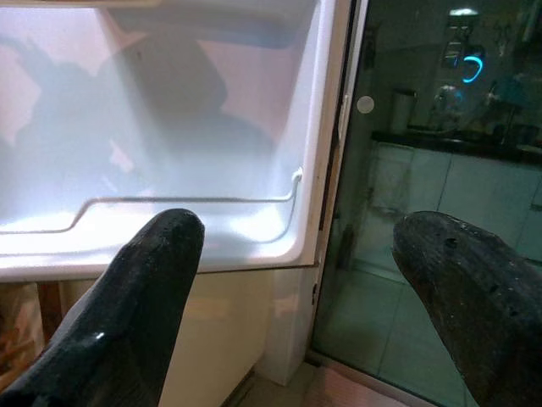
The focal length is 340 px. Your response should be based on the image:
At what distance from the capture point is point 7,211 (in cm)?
26.5

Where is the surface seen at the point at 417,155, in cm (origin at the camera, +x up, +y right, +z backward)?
(13.0, 42.0, -98.7)

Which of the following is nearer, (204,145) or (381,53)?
(204,145)

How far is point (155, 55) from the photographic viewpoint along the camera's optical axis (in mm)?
263

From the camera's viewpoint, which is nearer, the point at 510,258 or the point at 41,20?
the point at 510,258

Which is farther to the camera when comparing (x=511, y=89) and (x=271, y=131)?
(x=511, y=89)

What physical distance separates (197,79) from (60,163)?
0.418ft

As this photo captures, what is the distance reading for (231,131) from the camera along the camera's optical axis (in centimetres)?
28.8

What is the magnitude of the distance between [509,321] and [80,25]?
30.5 cm

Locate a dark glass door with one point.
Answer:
(441, 170)

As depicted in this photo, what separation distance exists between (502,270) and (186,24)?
266 millimetres

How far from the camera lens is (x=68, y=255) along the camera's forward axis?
26.0 cm

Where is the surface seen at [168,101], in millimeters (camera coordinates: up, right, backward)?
(79, -83, -274)

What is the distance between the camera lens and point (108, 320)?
57mm

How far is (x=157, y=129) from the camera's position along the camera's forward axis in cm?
27.8

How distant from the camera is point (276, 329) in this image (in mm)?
888

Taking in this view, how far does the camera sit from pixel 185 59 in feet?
0.875

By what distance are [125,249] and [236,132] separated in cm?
22.9
